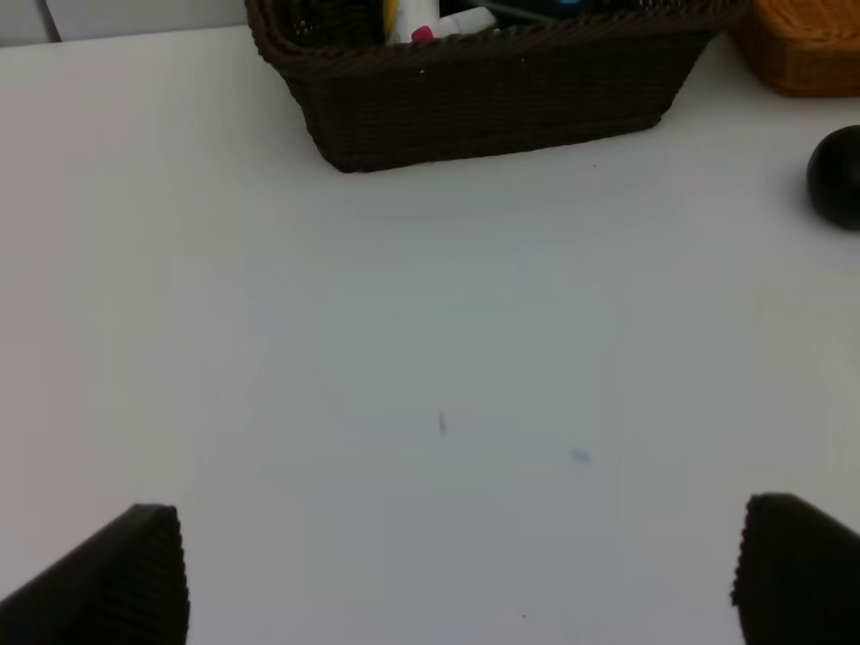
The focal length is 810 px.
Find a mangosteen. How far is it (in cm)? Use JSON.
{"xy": [836, 179], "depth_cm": 49.7}
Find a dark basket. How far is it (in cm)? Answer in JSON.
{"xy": [497, 81], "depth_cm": 49.4}
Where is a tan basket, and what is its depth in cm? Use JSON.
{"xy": [806, 46], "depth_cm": 55.1}
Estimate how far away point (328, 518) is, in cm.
39.5
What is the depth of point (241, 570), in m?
0.379
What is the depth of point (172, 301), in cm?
47.2
